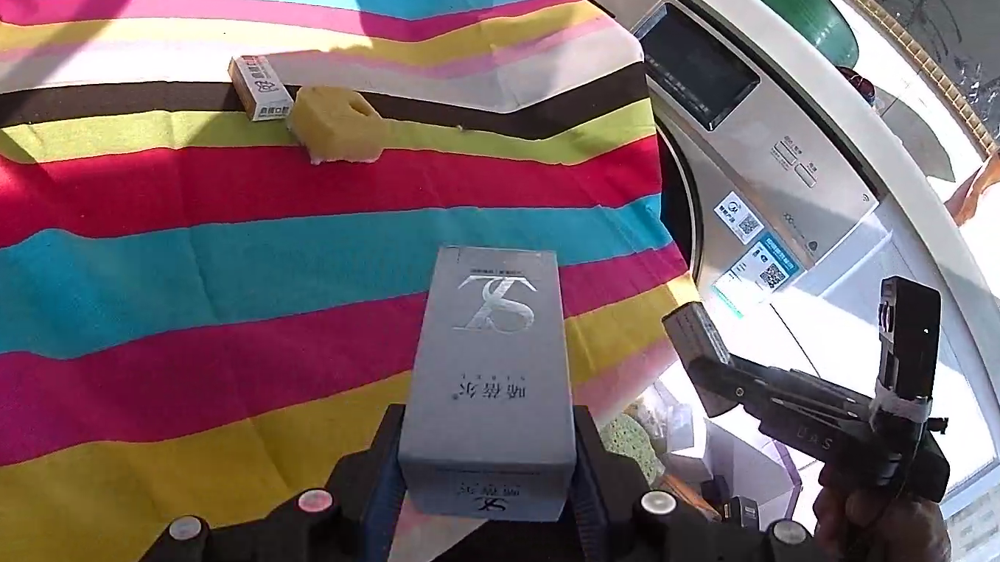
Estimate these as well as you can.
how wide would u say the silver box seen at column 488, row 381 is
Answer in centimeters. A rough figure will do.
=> around 4 centimeters
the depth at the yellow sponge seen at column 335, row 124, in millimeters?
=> around 251 millimeters
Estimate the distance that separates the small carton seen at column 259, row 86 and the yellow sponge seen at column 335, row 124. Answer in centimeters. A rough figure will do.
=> around 8 centimeters
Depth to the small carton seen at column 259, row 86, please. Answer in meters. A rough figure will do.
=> around 0.26 meters
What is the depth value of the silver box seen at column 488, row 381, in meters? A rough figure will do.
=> around 0.11 meters
